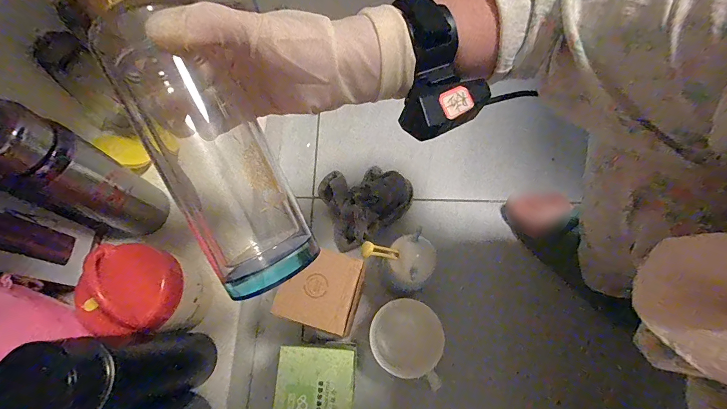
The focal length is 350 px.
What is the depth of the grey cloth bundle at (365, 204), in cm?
58.7
